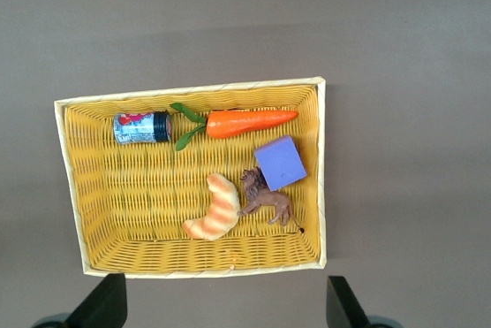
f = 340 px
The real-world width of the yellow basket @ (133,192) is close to 38.1 centimetres.
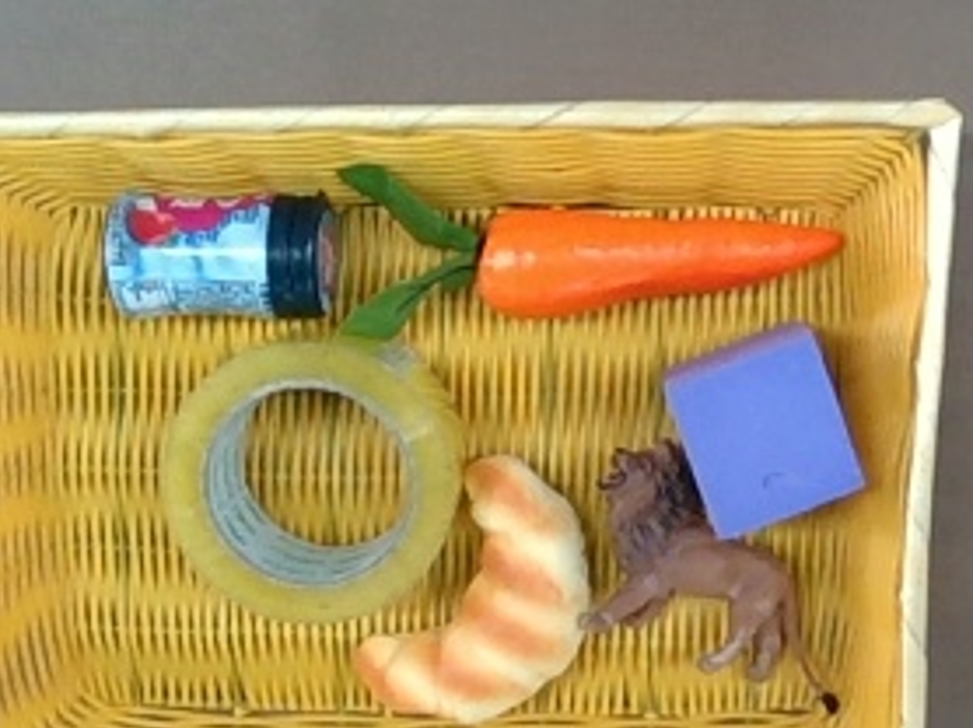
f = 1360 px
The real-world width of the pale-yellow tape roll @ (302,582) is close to 11.1 centimetres.
